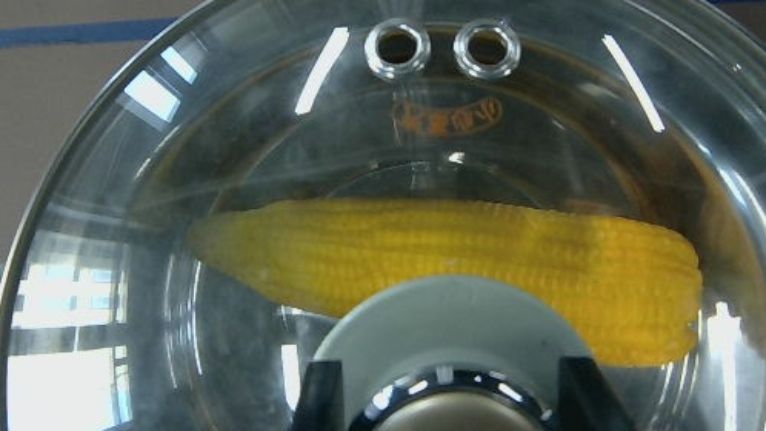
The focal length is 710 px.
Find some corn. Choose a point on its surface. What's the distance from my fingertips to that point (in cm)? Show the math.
Where the fingertips would meet: pixel (449, 398), depth ≈ 16.0 cm
Corn: pixel (485, 251), depth ≈ 23.5 cm
Ahead = object depth − fingertip depth = 23.5 − 16.0 = 7.5 cm
Right of the fingertips ≈ 1.7 cm
Down from the fingertips ≈ -2.0 cm
Straight-line distance = √(ahead² + right² + down²) = √(7.5² + 1.7² + (-2.0)²) = 7.9 cm
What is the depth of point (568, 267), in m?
0.232
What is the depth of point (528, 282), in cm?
23.1
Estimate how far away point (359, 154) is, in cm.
26.5
